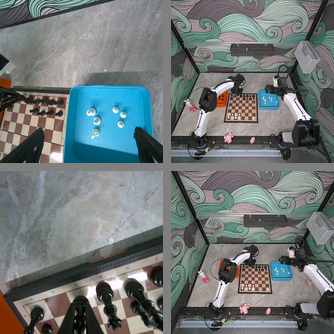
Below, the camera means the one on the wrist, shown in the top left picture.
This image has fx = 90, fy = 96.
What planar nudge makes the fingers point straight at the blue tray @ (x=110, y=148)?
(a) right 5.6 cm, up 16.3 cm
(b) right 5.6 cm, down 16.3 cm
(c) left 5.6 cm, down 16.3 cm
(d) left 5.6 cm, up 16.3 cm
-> b
